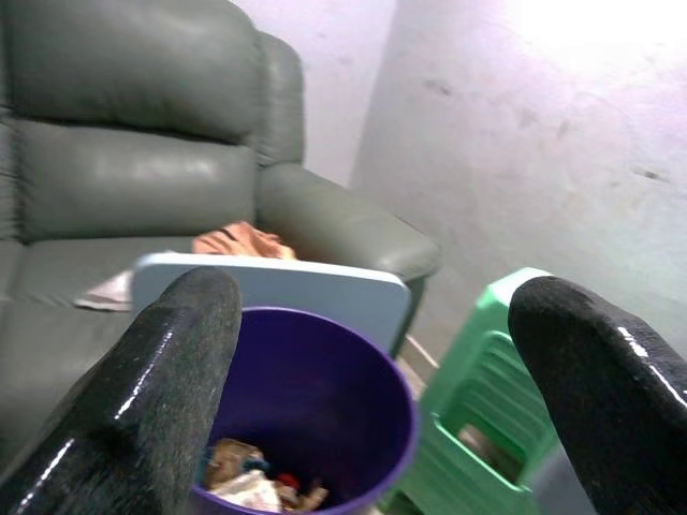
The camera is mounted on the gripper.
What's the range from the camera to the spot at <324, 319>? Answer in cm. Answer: 56.2 cm
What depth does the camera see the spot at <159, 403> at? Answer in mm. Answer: 61 mm
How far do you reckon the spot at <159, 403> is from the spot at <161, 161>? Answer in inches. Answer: 39.6 in
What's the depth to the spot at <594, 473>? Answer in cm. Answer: 7.4 cm
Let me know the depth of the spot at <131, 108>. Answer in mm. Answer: 924 mm
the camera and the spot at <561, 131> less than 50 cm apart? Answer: no
